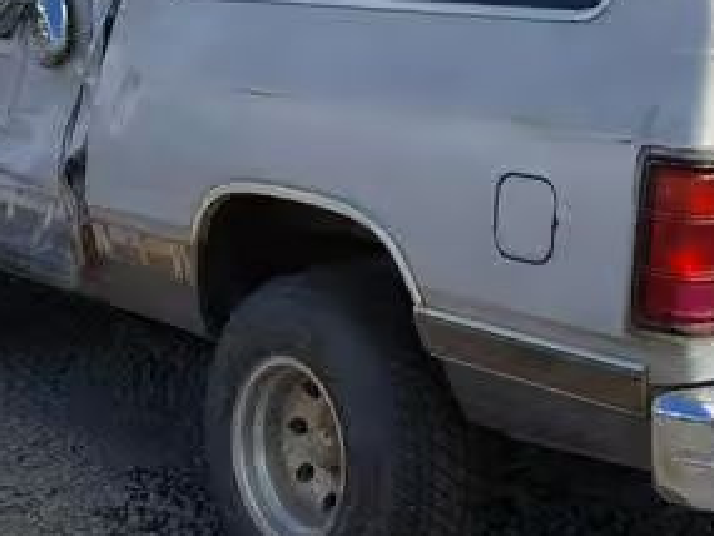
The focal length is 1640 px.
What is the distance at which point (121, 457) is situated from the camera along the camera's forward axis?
5106 mm

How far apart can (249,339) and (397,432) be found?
0.53 m

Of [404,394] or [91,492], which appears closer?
[404,394]

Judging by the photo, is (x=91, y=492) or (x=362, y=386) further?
(x=91, y=492)

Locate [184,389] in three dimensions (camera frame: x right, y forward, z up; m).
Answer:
(-0.59, 5.73, -0.41)

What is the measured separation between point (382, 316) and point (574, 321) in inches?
26.1

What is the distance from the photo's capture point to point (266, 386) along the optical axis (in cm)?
409

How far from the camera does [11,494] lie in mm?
4780

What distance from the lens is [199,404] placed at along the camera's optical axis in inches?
219

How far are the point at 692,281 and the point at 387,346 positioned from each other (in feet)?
2.85

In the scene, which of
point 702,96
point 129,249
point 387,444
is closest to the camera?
point 702,96

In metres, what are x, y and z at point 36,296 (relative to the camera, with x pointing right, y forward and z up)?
(-1.27, 6.69, -0.11)

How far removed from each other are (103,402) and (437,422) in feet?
7.26

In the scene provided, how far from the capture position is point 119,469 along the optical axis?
16.4 feet

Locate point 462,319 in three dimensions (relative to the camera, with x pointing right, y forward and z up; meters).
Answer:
(0.22, 3.50, -0.11)

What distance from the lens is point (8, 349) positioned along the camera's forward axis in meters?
6.17

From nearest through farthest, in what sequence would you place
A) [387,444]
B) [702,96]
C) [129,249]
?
[702,96] < [387,444] < [129,249]

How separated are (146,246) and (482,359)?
126cm

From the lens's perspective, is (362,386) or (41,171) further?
(41,171)

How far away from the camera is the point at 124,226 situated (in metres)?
4.48

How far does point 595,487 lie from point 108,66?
1825 mm

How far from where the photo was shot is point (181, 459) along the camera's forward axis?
509 centimetres

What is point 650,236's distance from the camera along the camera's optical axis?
312 cm
